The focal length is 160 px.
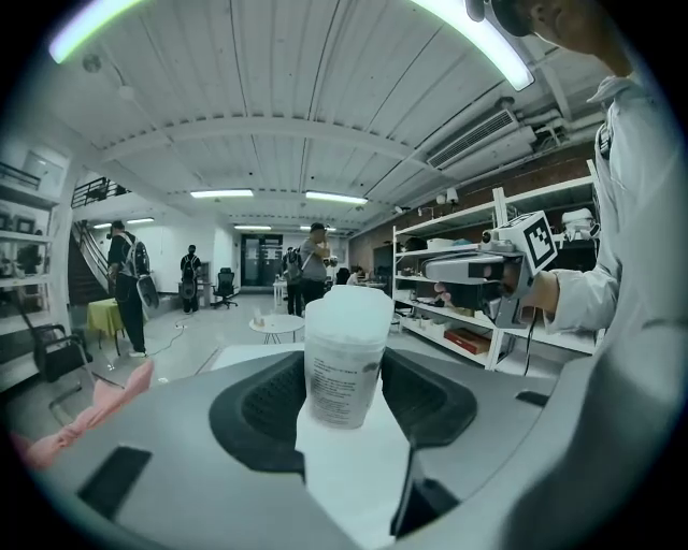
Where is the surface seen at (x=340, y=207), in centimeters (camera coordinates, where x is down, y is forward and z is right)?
(-196.4, 476.4, -9.1)

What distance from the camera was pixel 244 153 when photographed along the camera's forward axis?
2.042 meters

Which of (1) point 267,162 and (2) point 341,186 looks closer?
(1) point 267,162

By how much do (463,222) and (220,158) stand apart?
4.095m

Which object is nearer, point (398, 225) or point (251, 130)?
point (251, 130)

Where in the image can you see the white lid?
[350, 304]

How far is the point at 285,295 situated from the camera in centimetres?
525.9

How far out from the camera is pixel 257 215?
5143 mm

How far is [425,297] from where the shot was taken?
305.9 centimetres

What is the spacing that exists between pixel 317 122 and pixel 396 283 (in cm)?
314.3

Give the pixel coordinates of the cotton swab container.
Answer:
(344,359)

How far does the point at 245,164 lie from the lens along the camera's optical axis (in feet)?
7.705

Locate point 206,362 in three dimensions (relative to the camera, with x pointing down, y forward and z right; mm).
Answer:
(1175, 1599, -1769)

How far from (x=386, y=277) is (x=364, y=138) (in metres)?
3.167

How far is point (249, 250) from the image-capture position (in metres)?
5.708

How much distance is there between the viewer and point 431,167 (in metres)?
2.093

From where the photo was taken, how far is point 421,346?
2333mm

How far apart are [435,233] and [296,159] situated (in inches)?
115.21

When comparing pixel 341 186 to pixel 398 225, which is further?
pixel 398 225
